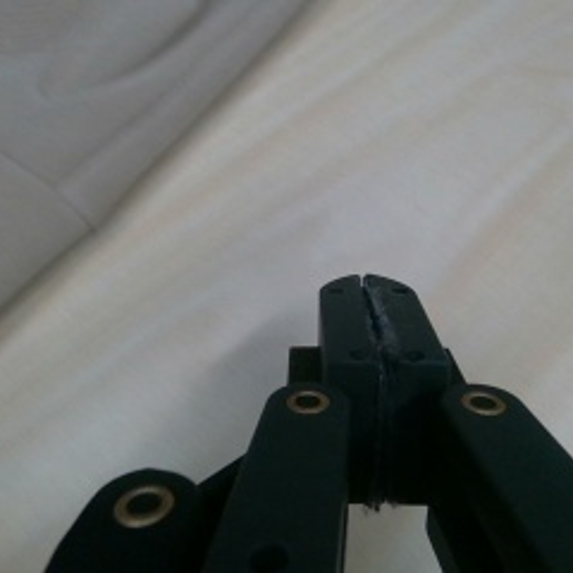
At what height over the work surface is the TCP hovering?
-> 0.7 inches.
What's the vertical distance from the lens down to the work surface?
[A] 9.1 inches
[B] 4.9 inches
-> [B]
